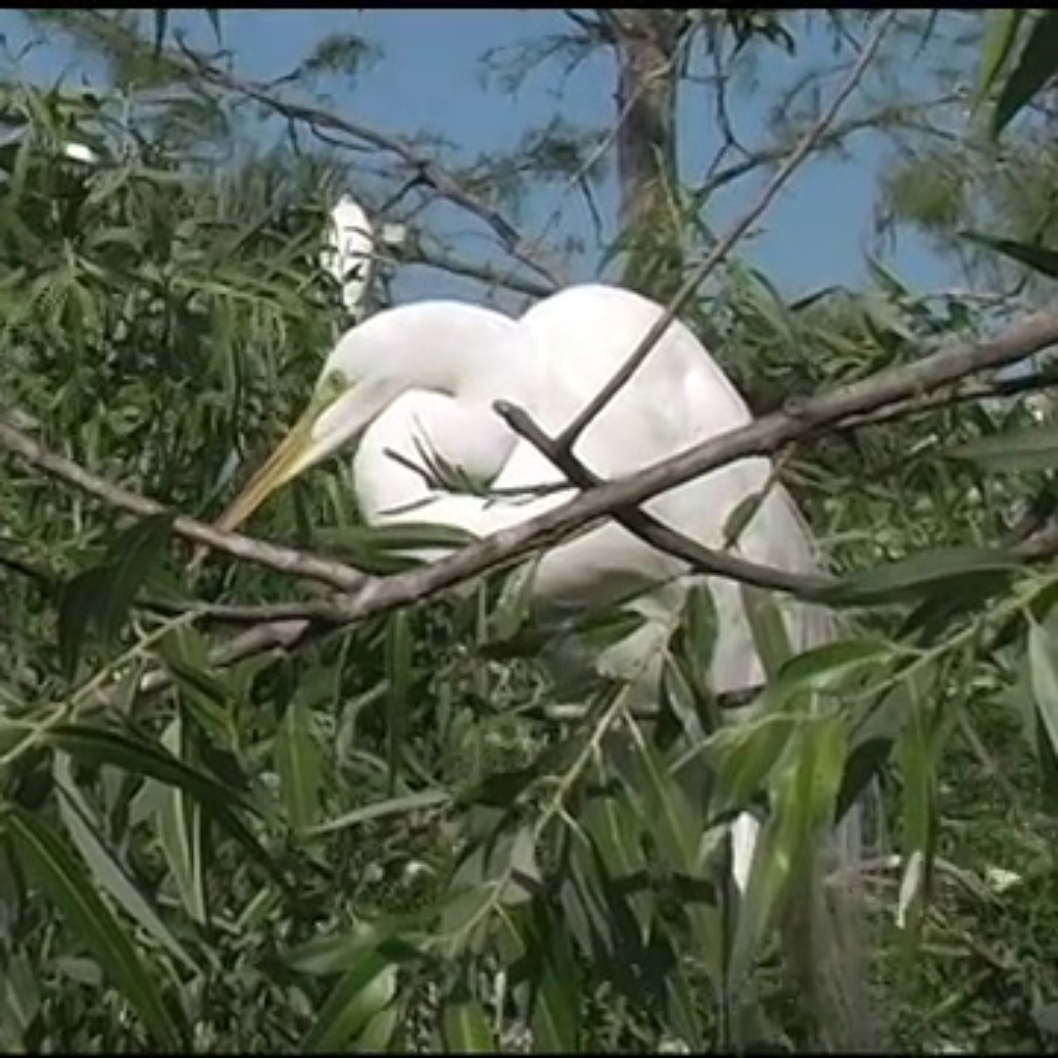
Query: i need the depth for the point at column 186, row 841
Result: Roughly 2.13 meters.
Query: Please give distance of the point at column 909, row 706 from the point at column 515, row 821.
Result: Roughly 0.21 meters.
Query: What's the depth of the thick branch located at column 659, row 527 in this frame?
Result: Roughly 2.17 meters.
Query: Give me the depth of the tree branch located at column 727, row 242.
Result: Roughly 2.07 meters.
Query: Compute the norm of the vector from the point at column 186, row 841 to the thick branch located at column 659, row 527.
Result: Roughly 0.30 meters.
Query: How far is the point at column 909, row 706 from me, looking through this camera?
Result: Roughly 2.02 meters.
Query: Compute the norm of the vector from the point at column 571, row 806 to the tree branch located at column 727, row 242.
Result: Roughly 0.29 meters.
